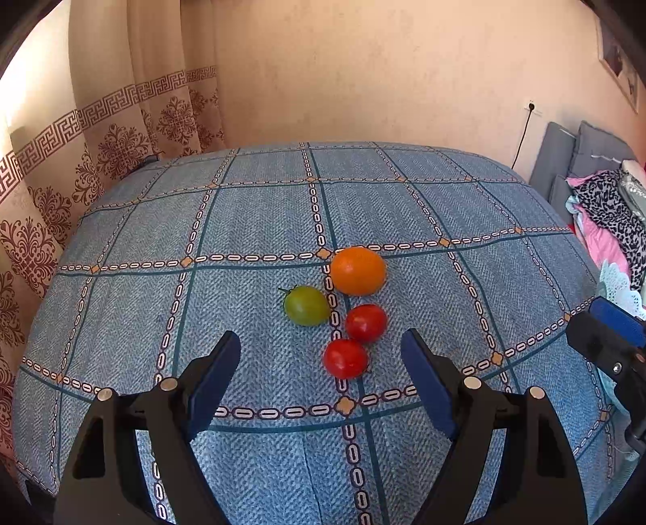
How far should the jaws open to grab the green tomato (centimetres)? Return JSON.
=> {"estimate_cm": 2.9}
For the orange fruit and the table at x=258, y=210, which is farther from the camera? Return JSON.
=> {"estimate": "table"}
